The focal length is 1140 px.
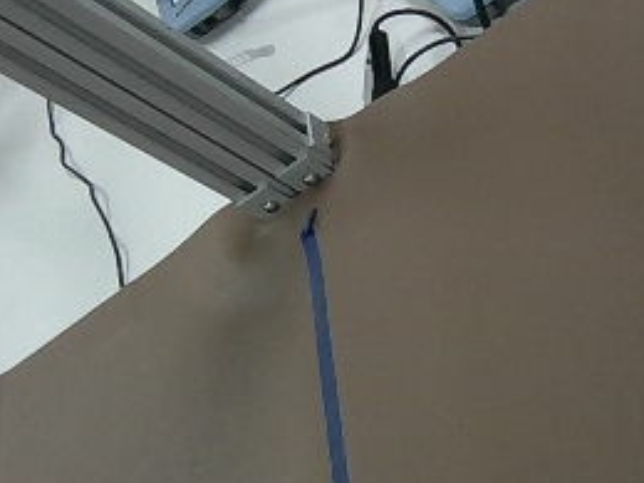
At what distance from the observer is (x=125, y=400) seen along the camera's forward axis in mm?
724

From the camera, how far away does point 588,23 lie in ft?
1.856

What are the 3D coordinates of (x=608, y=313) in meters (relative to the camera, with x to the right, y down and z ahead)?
(0.124, 0.031, 0.491)

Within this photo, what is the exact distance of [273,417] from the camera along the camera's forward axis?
0.620 m

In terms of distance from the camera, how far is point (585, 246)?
0.514 meters

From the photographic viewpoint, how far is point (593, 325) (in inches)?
19.48

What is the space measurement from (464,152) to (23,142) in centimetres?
76.0

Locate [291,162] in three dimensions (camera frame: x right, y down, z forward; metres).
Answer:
(-0.017, -0.045, 0.654)

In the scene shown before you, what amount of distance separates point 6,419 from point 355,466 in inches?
13.59

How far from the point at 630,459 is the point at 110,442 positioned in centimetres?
36.5

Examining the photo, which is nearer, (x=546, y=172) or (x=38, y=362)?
(x=546, y=172)

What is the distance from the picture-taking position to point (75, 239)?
107.4cm

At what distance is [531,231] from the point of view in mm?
540

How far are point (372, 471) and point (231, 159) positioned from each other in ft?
0.637

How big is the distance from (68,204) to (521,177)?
65.0 cm

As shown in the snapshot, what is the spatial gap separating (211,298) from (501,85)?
22.6cm

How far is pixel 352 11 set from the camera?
2.954 ft

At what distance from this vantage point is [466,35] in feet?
2.437

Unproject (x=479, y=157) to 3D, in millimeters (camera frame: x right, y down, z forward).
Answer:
(81, -43, 585)
